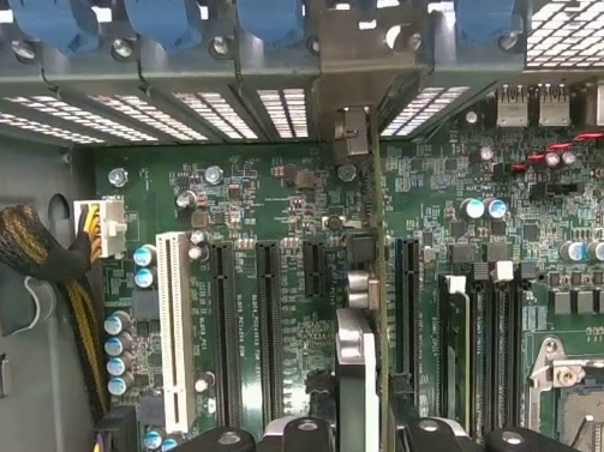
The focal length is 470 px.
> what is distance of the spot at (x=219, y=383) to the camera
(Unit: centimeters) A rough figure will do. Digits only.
21
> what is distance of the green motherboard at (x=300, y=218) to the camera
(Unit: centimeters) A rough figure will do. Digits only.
21
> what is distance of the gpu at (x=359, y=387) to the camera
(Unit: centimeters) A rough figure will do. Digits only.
13
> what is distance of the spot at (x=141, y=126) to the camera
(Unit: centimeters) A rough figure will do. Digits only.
16
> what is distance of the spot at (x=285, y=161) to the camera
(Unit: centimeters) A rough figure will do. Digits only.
21
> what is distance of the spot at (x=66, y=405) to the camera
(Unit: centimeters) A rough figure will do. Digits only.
20
